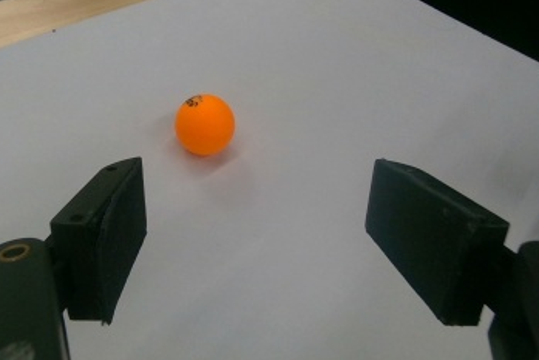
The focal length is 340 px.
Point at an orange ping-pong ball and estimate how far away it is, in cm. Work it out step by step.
Location: (204, 125)
Edges: (204, 95), (204, 155)
Span in pixels = 155 - 95 = 60 px
Actual span ≈ 3.9 cm
Depth = focal length * actual span / span in pixels = 340 * 3.9 / 60 = 22.1 cm
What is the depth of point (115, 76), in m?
0.269
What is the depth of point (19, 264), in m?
0.063
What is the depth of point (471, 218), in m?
0.067
